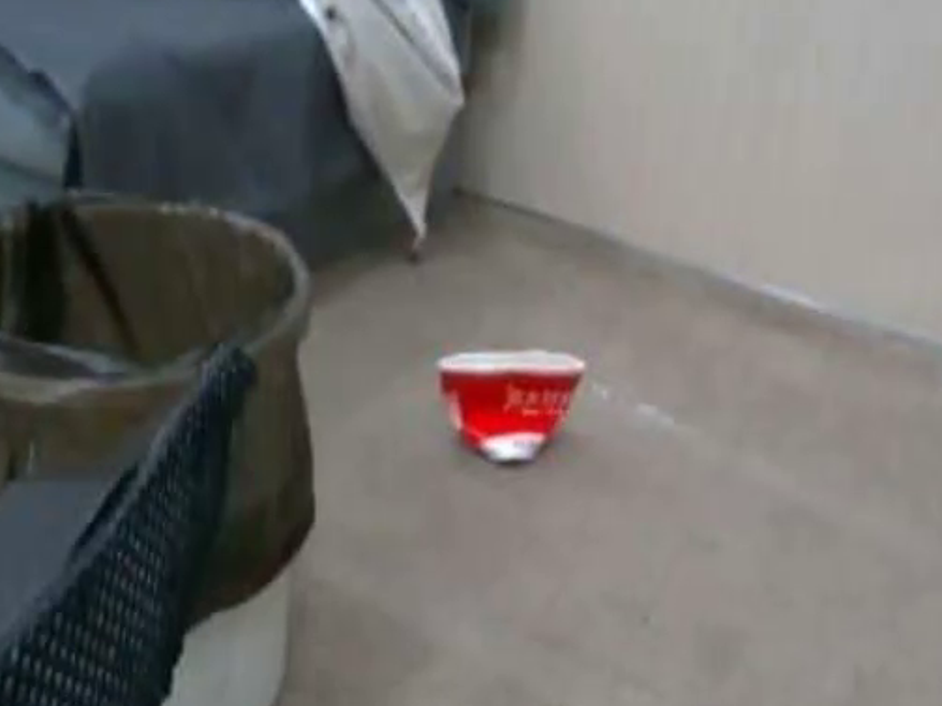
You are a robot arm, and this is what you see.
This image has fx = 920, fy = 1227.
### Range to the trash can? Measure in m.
0.489 m

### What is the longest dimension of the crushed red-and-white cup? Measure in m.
0.131 m

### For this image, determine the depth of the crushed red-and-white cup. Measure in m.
0.979 m

